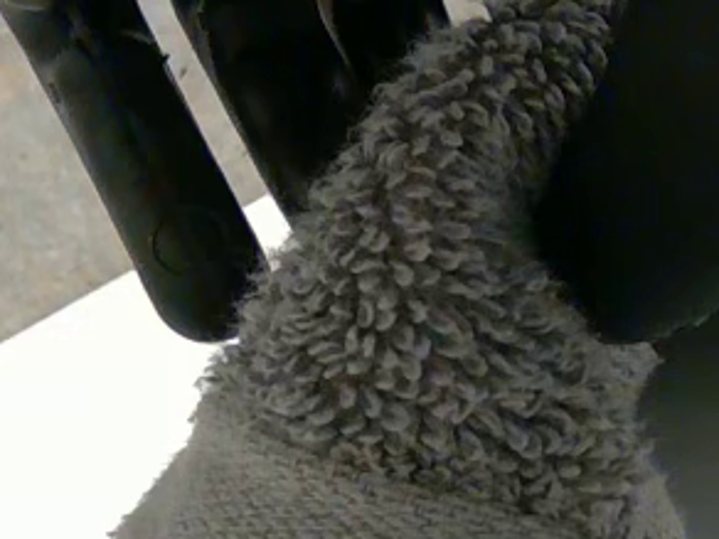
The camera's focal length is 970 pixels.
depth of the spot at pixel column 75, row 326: 643 millimetres
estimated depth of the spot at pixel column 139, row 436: 456 millimetres
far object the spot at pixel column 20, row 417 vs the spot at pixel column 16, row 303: the spot at pixel column 16, row 303
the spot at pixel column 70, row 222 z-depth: 681 millimetres
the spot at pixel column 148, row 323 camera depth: 582 millimetres
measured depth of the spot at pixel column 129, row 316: 612 millimetres
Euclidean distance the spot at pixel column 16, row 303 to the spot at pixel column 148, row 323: 152 millimetres
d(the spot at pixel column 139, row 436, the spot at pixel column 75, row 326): 207 millimetres
